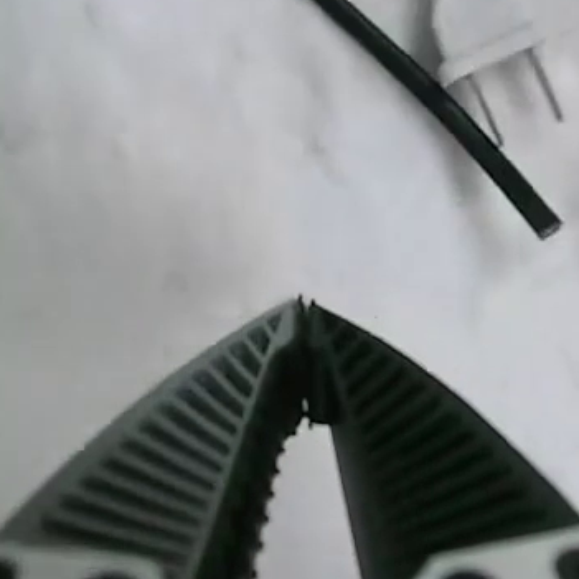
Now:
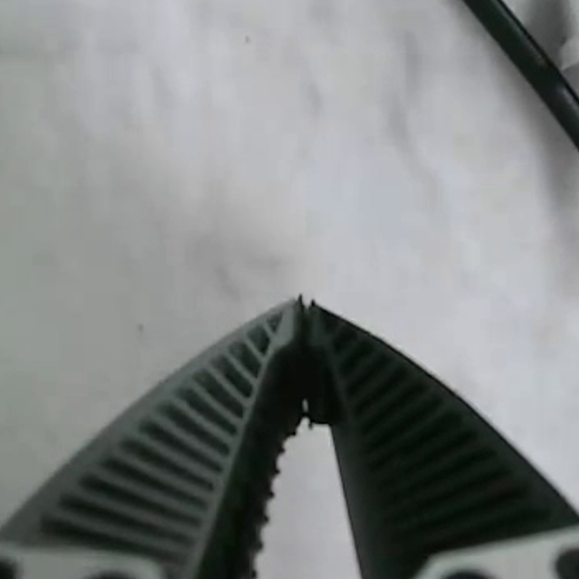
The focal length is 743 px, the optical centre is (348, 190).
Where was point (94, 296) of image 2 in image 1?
[85, 323]
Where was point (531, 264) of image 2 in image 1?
[444, 251]
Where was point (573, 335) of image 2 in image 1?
[487, 306]
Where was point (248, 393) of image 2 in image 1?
on the gripper
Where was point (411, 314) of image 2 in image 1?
[351, 305]
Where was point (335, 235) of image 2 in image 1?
[278, 247]
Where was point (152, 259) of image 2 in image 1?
[129, 287]
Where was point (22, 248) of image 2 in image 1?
[19, 291]
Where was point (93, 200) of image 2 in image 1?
[72, 243]
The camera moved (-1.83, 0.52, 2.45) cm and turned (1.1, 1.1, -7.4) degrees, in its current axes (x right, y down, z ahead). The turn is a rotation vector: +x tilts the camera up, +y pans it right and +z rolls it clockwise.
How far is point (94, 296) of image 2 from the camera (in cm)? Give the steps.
Match in image 1: (85, 323)
Lens distortion: small
Corrected for the turn = (85, 323) rotated by (-1.1, -1.1, 7.4) degrees = (52, 302)
Shift in x = 52 − 94 = -42 px
Pixels from centre = 52 − 348 = -296 px
Depth = (focal length × move right − pixels from centre × move ahead) ÷ shift = (743 × (-1.83) − (-296) × 2.45) ÷ (-42) = (-1359.69 − (-725.2)) ÷ (-42) = -634.49 ÷ (-42) = 15.1 cm
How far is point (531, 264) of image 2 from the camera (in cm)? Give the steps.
Match in image 1: (444, 251)
Lens distortion: small
Corrected for the turn = (444, 251) rotated by (-1.1, -1.1, 7.4) degrees = (420, 276)
Shift in x = 420 − 531 = -111 px
Pixels from centre = 420 − 348 = 72 px
Depth = (focal length × move right − pixels from centre × move ahead) ÷ shift = (743 × (-1.83) − 72 × 2.45) ÷ (-111) = (-1359.69 − 176.4) ÷ (-111) = -1536.09 ÷ (-111) = 13.8 cm
